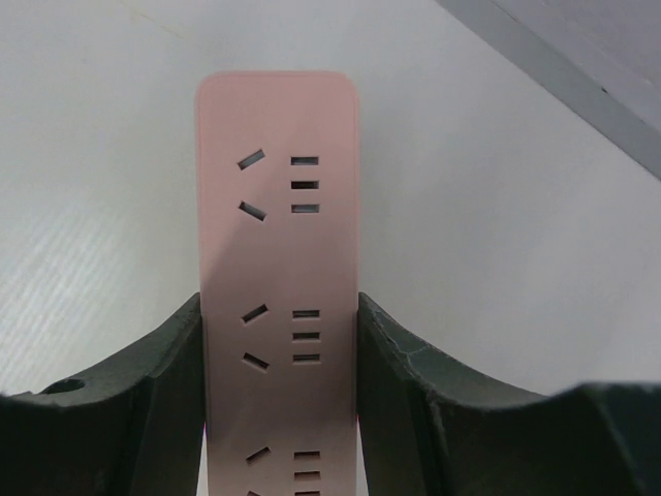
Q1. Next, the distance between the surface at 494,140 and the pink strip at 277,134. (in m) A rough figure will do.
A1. 0.15 m

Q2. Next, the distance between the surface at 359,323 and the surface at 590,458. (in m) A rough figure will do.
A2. 0.09 m

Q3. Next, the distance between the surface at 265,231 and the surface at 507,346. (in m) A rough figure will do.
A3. 0.16 m

